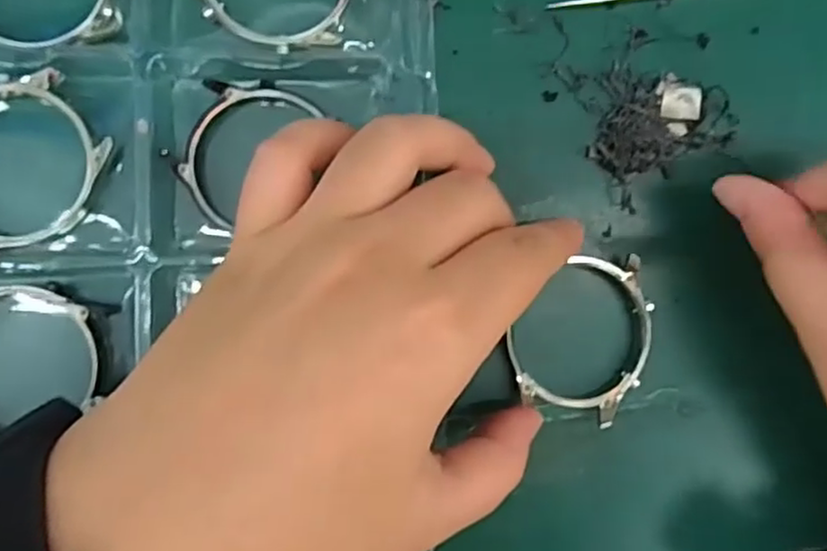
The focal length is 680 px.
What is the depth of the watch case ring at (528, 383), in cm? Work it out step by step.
Edges: (599, 257), (599, 426)
Physical size ≈ 5.4 cm
Size in pixels = 426 - 257 = 169 px
Depth = focal length * physical size / size in pixels = 680 * 5.4 / 169 = 21.7 cm
